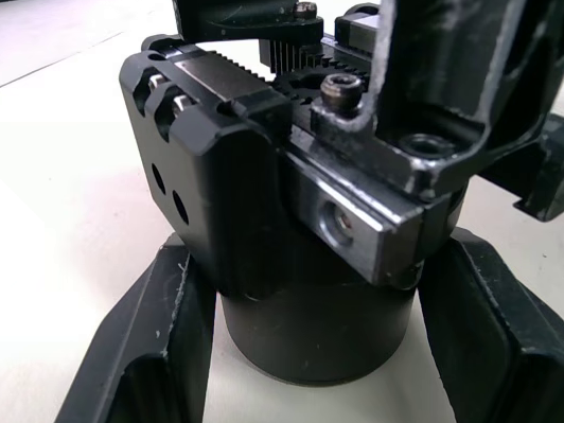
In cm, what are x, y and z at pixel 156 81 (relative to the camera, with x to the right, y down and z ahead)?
(-2.1, -2.1, 6.8)

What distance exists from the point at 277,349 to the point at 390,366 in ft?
0.094

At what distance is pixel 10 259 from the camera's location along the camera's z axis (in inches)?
4.86

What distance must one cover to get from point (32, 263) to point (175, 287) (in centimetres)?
8.0

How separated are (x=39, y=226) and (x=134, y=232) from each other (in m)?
0.033

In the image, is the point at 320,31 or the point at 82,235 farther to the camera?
the point at 82,235

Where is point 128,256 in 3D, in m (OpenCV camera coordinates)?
(-0.045, 0.013, 0.123)

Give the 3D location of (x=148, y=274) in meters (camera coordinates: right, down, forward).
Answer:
(-0.022, 0.010, 0.069)

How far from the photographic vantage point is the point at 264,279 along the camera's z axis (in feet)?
0.221

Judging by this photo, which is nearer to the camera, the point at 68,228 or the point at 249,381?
the point at 249,381

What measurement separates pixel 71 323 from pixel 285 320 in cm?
6.2

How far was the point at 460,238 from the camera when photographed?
0.073 metres

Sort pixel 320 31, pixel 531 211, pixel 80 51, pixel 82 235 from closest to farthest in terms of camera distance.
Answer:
pixel 531 211, pixel 320 31, pixel 82 235, pixel 80 51

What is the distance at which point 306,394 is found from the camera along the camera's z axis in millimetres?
91

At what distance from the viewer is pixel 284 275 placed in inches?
2.70

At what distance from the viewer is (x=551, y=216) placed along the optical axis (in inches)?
2.38

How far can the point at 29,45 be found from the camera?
279mm

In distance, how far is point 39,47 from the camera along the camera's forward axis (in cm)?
27.4

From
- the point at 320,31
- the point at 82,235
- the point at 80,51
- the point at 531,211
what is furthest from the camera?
the point at 80,51

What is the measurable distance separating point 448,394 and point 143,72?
0.251 ft

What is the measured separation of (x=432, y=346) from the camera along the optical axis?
0.258 feet

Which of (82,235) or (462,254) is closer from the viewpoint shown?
(462,254)

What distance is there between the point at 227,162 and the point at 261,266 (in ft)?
0.063
